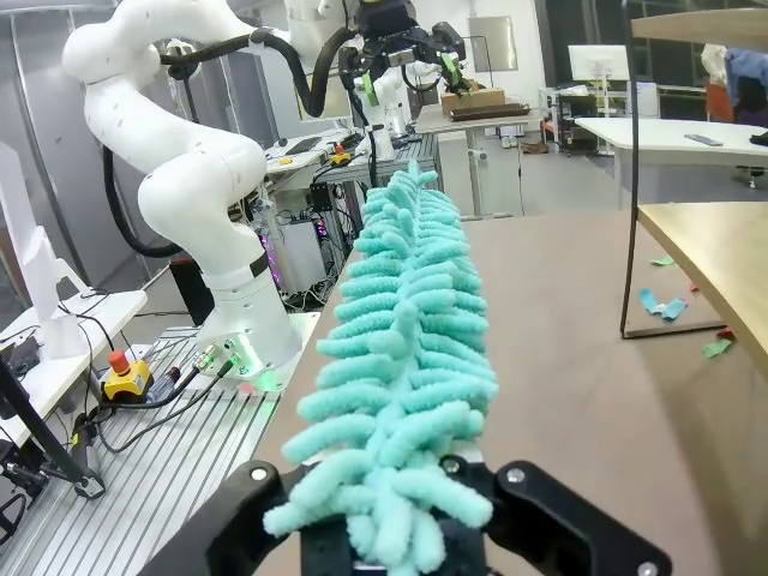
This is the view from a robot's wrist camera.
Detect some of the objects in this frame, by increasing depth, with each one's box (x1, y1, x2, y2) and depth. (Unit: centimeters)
green paper scrap: [703, 338, 733, 359]; 39.1 cm
blue paper scrap: [662, 298, 686, 322]; 46.9 cm
blue paper scrap: [640, 288, 659, 314]; 49.9 cm
white computer monitor: [0, 142, 89, 359]; 64.6 cm
cardboard box: [442, 88, 506, 115]; 204.3 cm
black keyboard: [286, 137, 322, 156]; 254.2 cm
white computer monitor: [569, 44, 630, 80]; 397.6 cm

